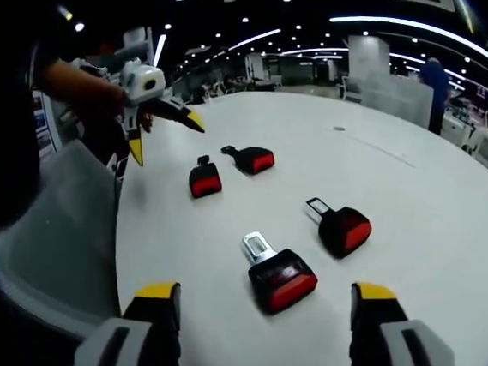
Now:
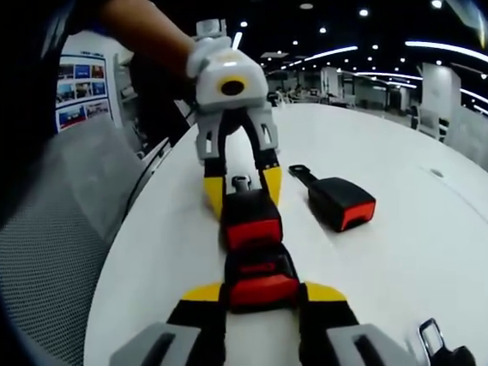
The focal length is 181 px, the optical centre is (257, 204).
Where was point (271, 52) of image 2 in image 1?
[194, 48]
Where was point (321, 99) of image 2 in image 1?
[247, 85]
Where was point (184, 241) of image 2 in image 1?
[167, 204]
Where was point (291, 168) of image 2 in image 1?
[222, 149]
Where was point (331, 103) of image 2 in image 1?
[257, 87]
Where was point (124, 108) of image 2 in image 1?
[63, 134]
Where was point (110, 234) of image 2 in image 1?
[107, 226]
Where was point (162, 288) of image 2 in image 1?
[163, 229]
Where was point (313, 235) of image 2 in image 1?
[240, 179]
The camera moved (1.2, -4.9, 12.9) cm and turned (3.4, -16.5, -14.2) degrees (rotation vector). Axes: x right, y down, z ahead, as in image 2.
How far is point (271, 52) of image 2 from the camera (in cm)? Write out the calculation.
Same point in image 1: (194, 48)
Lens distortion: too large to triangulate
Depth ≈ 441.1 cm
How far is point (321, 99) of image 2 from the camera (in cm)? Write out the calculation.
Same point in image 1: (247, 85)
Lens distortion: too large to triangulate
Depth ≈ 441.2 cm
